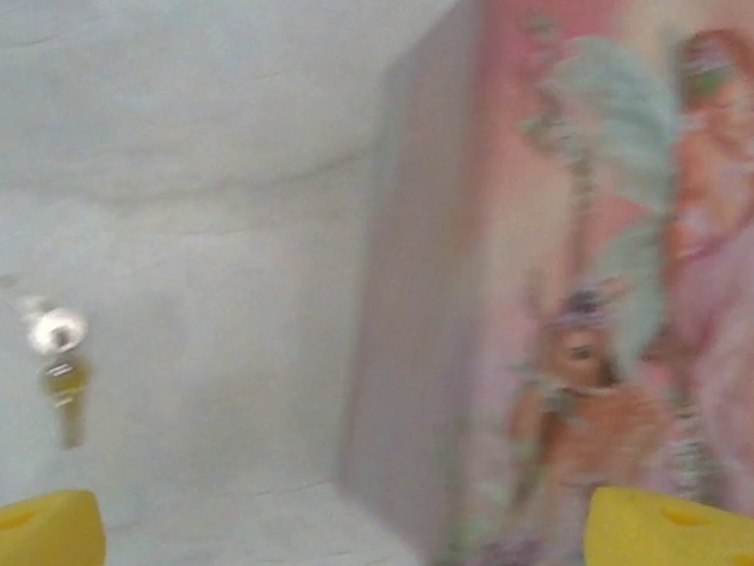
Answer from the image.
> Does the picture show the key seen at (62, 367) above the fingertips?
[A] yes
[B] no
[A] yes
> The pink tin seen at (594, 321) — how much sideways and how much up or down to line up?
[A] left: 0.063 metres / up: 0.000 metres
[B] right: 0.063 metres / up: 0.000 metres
[B] right: 0.063 metres / up: 0.000 metres
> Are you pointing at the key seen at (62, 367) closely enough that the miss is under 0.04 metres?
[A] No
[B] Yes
[A] No
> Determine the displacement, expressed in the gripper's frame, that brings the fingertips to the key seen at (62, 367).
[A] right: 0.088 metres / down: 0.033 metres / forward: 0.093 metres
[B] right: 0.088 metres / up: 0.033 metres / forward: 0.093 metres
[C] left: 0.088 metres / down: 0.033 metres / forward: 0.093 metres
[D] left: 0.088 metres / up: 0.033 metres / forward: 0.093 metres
[C] left: 0.088 metres / down: 0.033 metres / forward: 0.093 metres
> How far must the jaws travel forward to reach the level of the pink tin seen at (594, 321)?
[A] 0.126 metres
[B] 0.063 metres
[B] 0.063 metres
